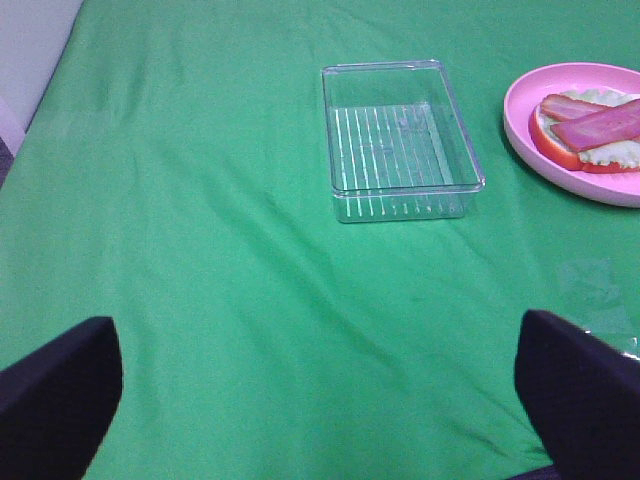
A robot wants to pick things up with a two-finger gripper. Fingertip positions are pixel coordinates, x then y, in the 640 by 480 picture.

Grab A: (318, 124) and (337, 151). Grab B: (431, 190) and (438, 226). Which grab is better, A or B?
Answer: B

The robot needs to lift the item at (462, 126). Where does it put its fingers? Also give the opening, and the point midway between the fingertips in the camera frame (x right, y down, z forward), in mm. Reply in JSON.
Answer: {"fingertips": [[424, 131], [468, 115]], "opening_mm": 56, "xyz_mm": [137, -100, 526]}

